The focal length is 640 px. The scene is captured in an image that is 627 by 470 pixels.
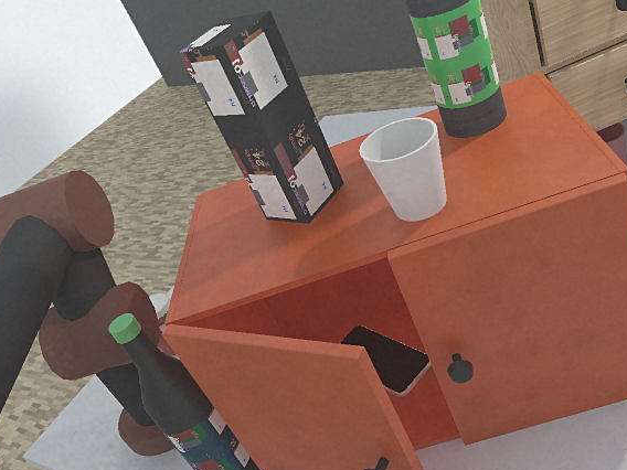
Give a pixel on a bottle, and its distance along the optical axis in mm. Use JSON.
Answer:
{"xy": [187, 414], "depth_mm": 765}

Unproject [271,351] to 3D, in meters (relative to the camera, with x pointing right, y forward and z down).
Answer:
(-0.038, 0.589, 0.106)

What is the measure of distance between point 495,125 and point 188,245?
39.3cm

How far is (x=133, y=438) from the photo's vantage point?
97.4 cm

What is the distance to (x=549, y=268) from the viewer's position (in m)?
0.632

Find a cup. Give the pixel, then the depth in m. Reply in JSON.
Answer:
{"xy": [411, 172], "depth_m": 0.610}

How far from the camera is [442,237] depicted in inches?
24.21

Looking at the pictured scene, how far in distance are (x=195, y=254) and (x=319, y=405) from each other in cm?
25.4

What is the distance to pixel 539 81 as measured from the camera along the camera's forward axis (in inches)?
31.06

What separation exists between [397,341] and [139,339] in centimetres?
38.7

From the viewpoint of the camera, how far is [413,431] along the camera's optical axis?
82.0 cm

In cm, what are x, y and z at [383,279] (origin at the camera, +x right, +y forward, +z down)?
(10.8, 98.6, 6.9)

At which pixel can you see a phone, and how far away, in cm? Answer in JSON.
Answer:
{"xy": [391, 360], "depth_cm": 92.1}

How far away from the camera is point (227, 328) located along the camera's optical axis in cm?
82.1

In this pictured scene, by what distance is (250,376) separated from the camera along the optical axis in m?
0.642

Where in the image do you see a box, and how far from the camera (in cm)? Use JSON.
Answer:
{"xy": [264, 116], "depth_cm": 66.1}

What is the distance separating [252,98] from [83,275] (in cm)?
38.7

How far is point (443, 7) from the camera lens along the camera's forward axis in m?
0.658

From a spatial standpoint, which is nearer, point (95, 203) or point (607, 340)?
point (607, 340)

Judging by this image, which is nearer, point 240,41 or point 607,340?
point 240,41
